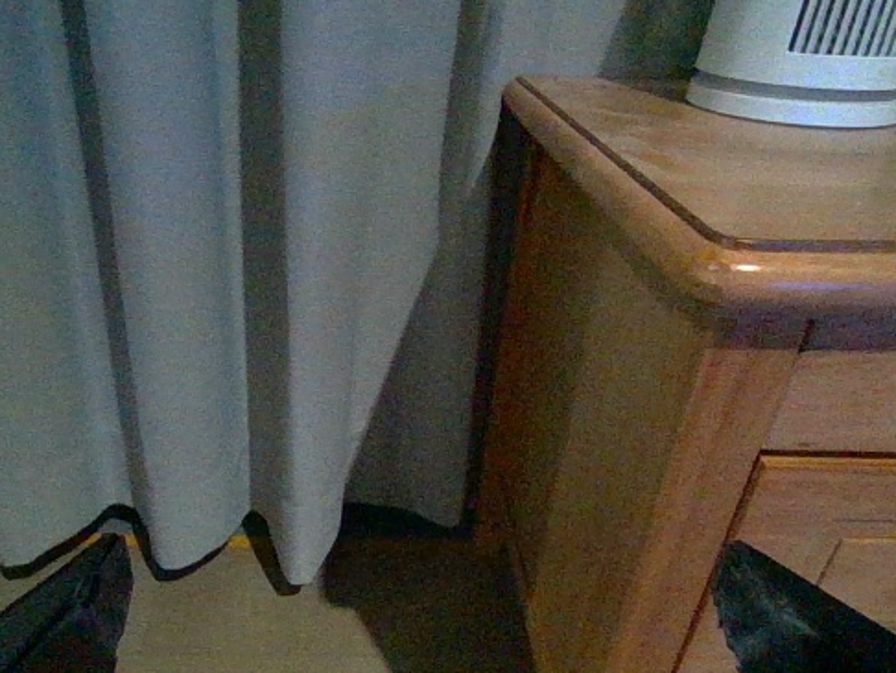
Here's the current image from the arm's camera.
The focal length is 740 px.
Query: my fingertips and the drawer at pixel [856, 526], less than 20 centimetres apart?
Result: No.
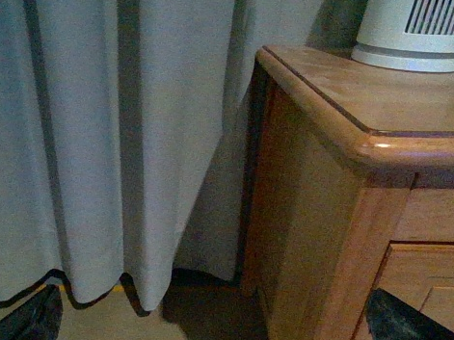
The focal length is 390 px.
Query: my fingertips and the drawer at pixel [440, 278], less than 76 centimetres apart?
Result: Yes.
